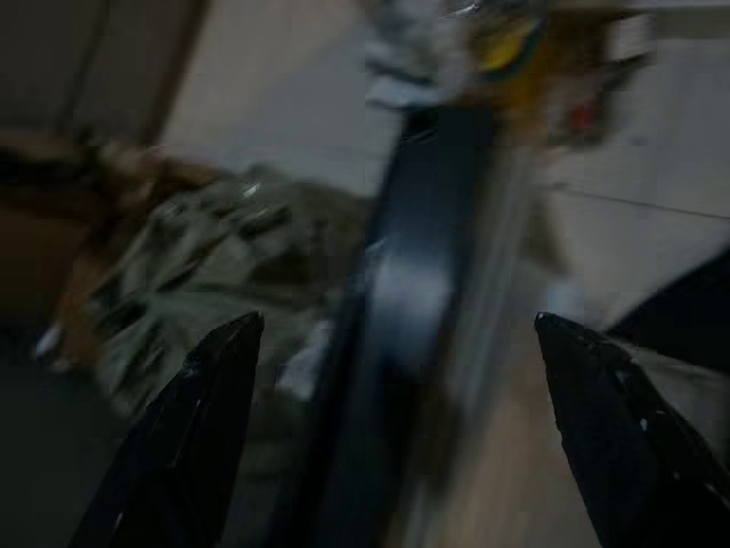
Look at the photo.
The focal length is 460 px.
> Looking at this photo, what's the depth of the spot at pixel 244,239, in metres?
It's about 0.75 m away.
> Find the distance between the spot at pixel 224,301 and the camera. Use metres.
Roughly 0.75 m.
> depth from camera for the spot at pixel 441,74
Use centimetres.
Approximately 82 cm.
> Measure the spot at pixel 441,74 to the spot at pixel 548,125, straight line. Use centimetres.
It's about 32 cm.
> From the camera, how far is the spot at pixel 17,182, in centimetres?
The camera is 83 cm from the spot at pixel 17,182.
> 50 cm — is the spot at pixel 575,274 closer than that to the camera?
no
